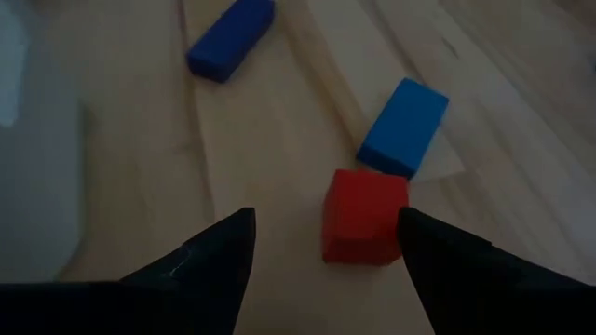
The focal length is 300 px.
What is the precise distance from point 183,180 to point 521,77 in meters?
0.23

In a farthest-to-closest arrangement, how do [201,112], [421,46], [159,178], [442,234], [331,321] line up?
[421,46]
[201,112]
[159,178]
[331,321]
[442,234]

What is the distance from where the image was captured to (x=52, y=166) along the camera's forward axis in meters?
0.12

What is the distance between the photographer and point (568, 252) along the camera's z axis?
0.14 meters

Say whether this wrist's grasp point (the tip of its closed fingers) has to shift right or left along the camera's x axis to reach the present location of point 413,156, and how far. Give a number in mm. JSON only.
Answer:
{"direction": "right", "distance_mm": 46}

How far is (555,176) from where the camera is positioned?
0.539ft

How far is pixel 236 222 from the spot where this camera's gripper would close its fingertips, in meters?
0.04

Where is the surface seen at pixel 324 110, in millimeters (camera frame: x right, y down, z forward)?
(14, -34, 177)

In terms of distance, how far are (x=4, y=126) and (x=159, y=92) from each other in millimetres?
88

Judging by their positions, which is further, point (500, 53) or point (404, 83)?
point (500, 53)

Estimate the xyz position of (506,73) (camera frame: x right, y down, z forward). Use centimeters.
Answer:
(14.2, -6.5, 20.7)

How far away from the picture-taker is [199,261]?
0.07 meters

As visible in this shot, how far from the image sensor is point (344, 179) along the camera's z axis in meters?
0.12

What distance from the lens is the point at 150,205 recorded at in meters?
0.14

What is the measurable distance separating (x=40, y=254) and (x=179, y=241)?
0.05 metres

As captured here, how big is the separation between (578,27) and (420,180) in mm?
223

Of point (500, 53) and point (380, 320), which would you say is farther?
point (500, 53)

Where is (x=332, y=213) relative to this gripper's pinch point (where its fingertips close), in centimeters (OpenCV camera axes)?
(0.2, -0.1, 0.9)

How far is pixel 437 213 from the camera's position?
0.483 ft

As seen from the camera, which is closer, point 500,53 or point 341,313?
point 341,313

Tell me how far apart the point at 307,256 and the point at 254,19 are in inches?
6.22

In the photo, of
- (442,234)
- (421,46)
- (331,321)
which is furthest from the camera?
(421,46)

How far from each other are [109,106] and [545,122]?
0.26 meters

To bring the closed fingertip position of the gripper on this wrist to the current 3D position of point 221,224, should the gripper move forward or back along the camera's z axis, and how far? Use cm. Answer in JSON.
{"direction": "back", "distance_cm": 2.0}

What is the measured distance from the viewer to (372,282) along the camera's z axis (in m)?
0.13

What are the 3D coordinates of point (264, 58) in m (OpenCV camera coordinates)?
(-0.024, -0.072, 0.196)

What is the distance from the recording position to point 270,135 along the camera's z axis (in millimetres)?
164
